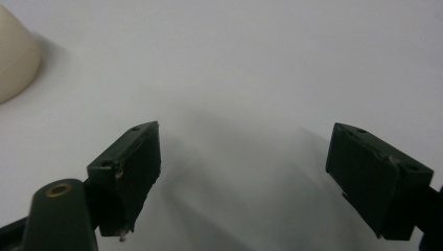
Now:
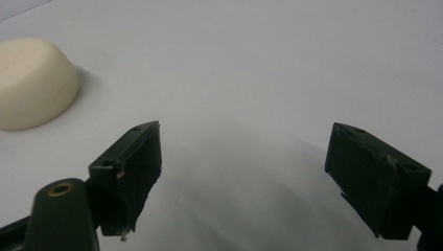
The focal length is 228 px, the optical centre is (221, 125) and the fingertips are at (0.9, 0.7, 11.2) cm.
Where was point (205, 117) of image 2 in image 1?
[195, 100]
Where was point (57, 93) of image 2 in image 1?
[12, 67]
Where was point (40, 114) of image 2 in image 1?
out of view
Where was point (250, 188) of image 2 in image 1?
[248, 182]
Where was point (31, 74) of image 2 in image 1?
out of view
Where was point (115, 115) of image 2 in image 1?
[87, 95]
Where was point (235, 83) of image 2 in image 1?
[227, 60]
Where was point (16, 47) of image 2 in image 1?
out of view
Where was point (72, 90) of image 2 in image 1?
[32, 63]
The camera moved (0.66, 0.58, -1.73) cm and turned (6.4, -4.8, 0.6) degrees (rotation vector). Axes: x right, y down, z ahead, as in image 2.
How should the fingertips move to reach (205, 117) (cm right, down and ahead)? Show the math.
Match in image 1: (195, 100)
Lens distortion: small
Without the rotation = (195, 100) rotated by (-6.4, 4.8, -0.6) degrees = (214, 126)
Parallax in x = 214 − 205 = 9 px, too small to triangulate
Estimated depth ≈ 15.5 cm
Right of the camera = (x − centre x) × depth / focal length = (205 − 221) × 15.5 / 228 = -1.1 cm
Down from the camera = (y − centre y) × depth / focal length = (117 − 125) × 15.5 / 228 = -0.5 cm
Offset = (right, down, depth) − fingertips = (-1.1, -0.5, 15.5) − (0.9, 0.7, 11.2) = (-2.0, -1.2, 4.3) cm
If I closed now, would that point be between the fingertips? no
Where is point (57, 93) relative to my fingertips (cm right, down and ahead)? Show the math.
Match in image 1: (12, 67)
Lens distortion: small
Without the rotation = (12, 67) rotated by (-6.4, 4.8, -0.6) degrees = (48, 98)
Parallax in x = 48 − 57 = -9 px, too small to triangulate
Estimated depth ≈ 15.4 cm
Right of the camera = (x − centre x) × depth / focal length = (57 − 221) × 15.4 / 228 = -11.1 cm
Down from the camera = (y − centre y) × depth / focal length = (93 − 125) × 15.4 / 228 = -2.2 cm
Offset = (right, down, depth) − fingertips = (-11.1, -2.2, 15.4) − (0.9, 0.7, 11.2) = (-12.0, -2.9, 4.2) cm
If I closed now, would that point be between the fingertips? no
